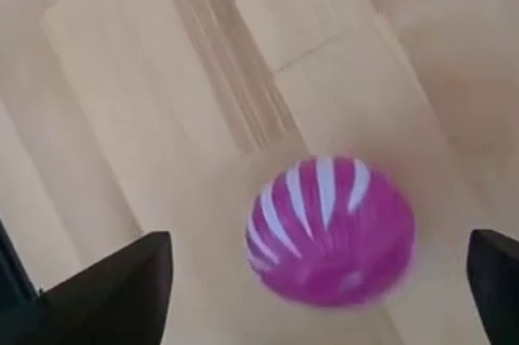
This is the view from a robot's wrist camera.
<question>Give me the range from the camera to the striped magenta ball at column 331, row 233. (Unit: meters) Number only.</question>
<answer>0.143</answer>
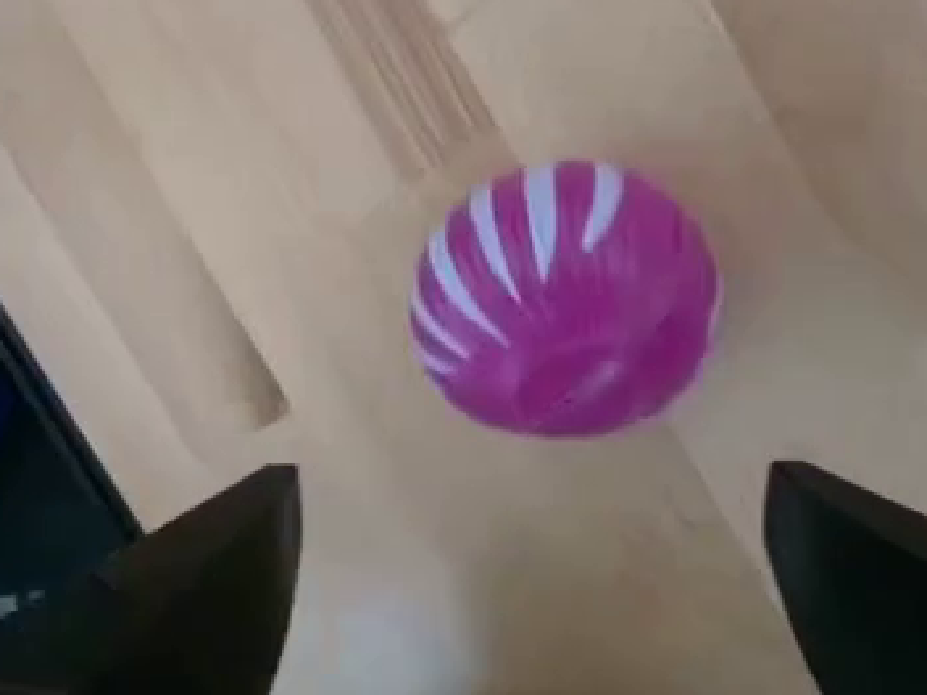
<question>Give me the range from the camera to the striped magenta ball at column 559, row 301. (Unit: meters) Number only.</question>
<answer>0.132</answer>
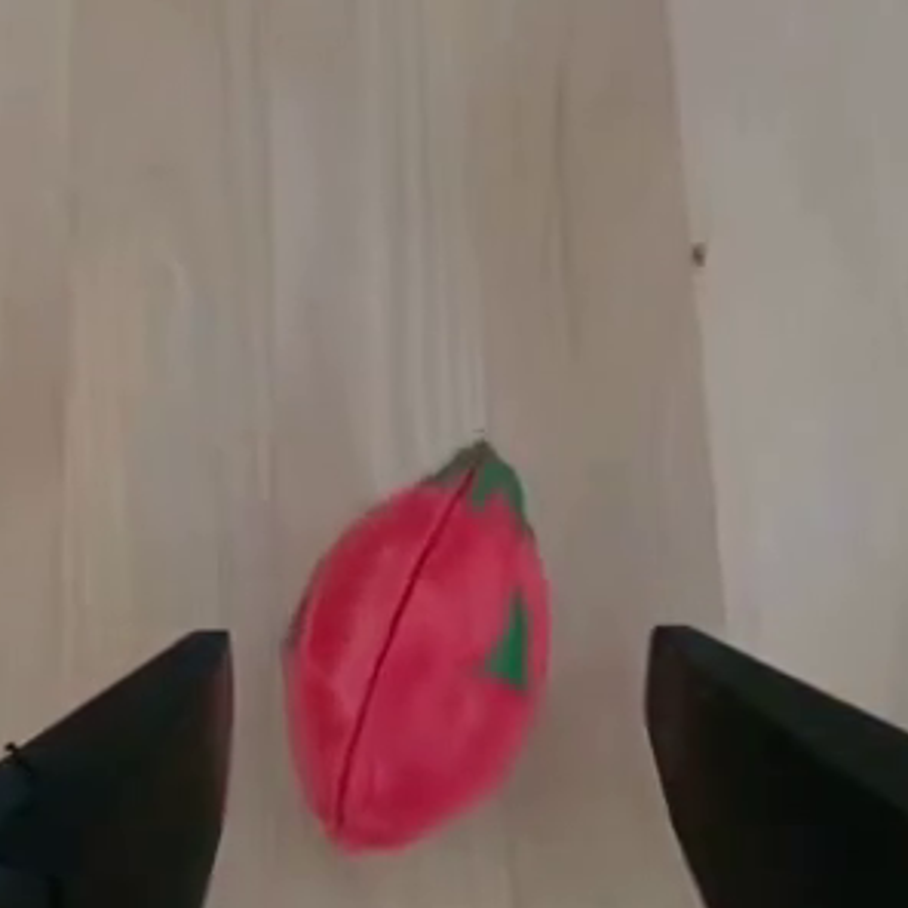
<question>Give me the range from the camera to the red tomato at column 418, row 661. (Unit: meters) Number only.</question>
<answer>0.166</answer>
